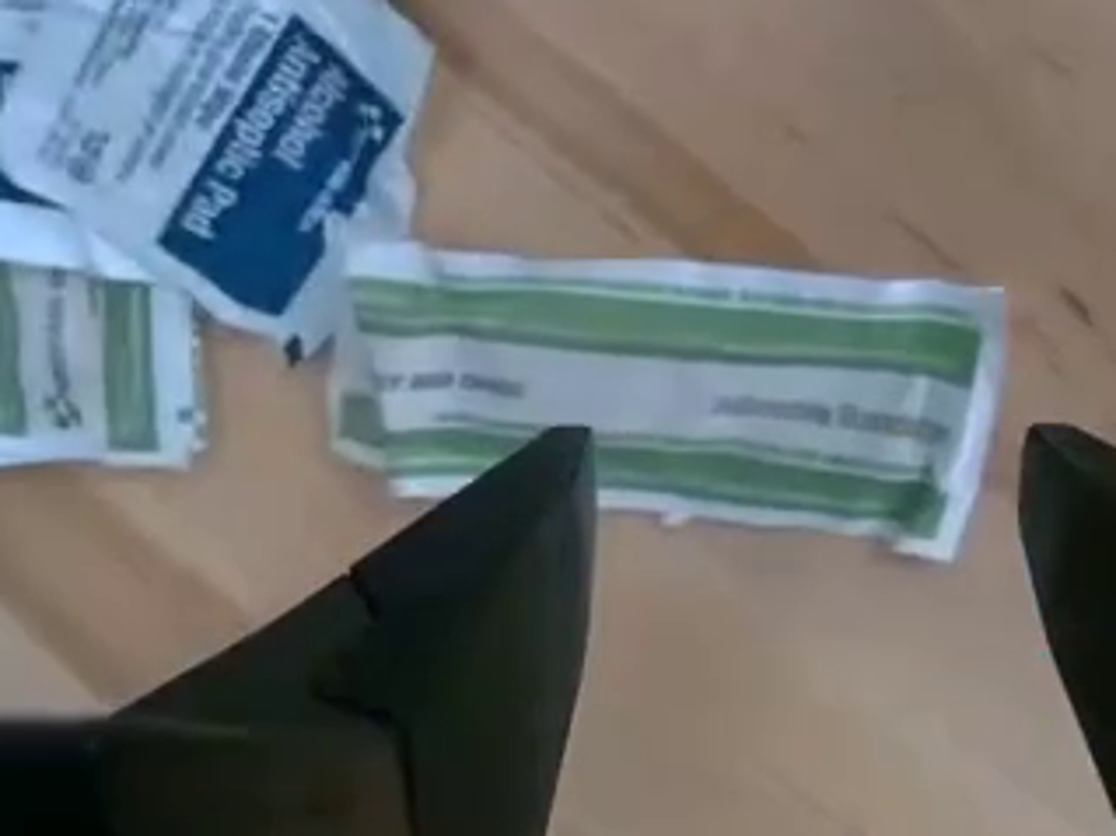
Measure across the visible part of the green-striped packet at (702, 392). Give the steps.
Physical span ≈ 8.4 cm
Endpoints: (344, 348), (990, 428)
Apparent span = sqrt((990 - 344)^2 + (428 - 348)^2) = 651 px
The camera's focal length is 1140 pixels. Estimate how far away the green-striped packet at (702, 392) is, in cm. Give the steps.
Depth = focal length * physical span / apparent span = 1140 * 8.4 / 651 = 14.7 cm
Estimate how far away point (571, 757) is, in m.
0.161
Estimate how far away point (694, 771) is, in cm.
15.8
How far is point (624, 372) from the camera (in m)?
0.144
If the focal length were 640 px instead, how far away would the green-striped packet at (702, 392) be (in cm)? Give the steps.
Depth = focal length * physical span / apparent span = 640 * 8.4 / 651 = 8.3 cm
